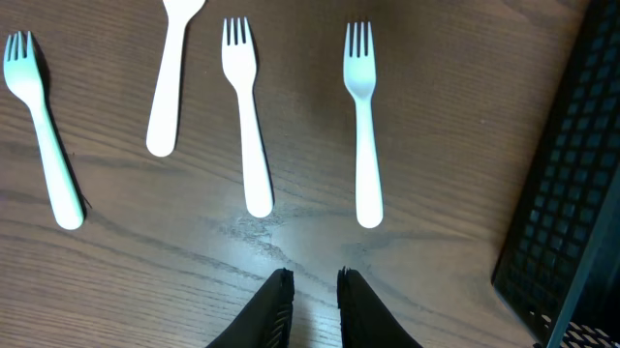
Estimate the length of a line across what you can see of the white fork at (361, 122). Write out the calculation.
Physical span ≈ 16.6 cm
Opposite edges: (357, 22), (367, 227)
Apparent span = √((367 - 357)² + (227 - 22)²) = 205 px
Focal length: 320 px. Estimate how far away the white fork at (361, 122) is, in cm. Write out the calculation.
Depth = focal length × physical span / apparent span = 320 × 16.6 / 205 = 25.9 cm
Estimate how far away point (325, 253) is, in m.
0.270
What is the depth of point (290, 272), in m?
0.270
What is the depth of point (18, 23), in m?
0.242
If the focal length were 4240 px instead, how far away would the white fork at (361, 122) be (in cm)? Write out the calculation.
Depth = focal length × physical span / apparent span = 4240 × 16.6 / 205 = 343.3 cm
